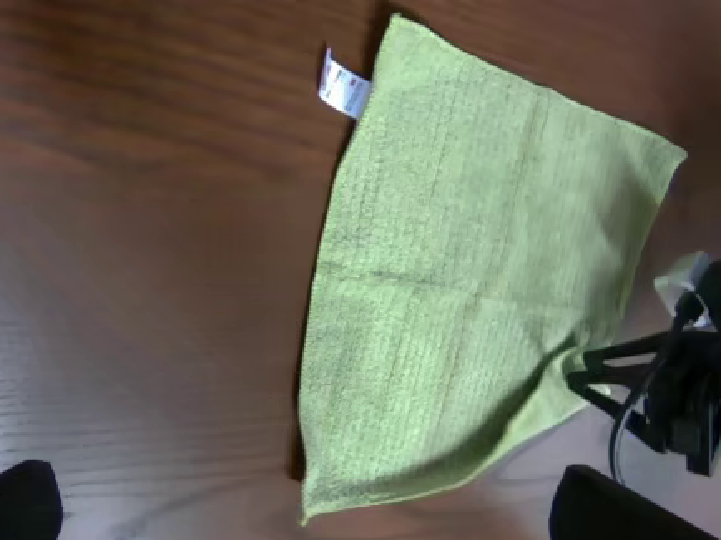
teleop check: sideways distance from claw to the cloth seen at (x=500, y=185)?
Right by 14.1 centimetres
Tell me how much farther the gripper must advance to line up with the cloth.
~30.4 centimetres
